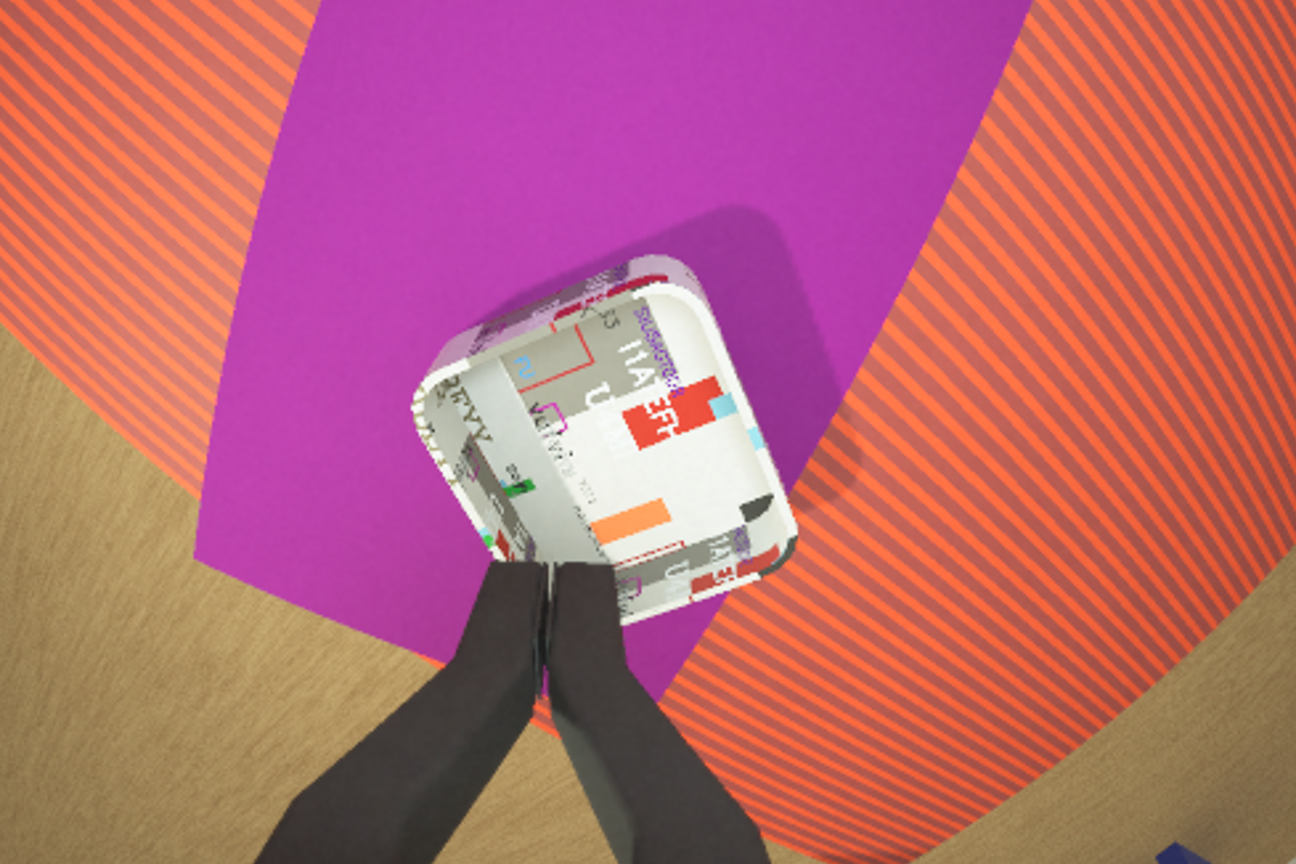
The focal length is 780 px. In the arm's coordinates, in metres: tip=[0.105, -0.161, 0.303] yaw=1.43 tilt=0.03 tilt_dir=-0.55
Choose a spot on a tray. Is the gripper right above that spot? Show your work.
Tray: at (610, 438)
Going straight down, the gripper lands at: (597, 264)
Error right in the picture ≈ 0.006 m
Error up in the picture ≈ -0.081 m
Picture right, in the arm's axes = (cos(yaw), sin(yaw)) = (cos(1.43), sin(1.43)) = (0.140, 0.990)
Picture up, in the arm's axes = (-sin(yaw), cos(yaw)) = (-0.990, 0.140)
Move = error right · picture right + error up · picture up = 0.006 · (0.140, 0.990) + (-0.081) · (-0.990, 0.140) = (0.081, -0.005) m
New position = tip + move = (0.105, -0.161) + (0.081, -0.005) = (0.186, -0.166) m
Length of the move = √(0.081² + (-0.005)²) = 0.081 m
Lined up (within 0.02 m)? 0.081 ≥ 0.02, so no
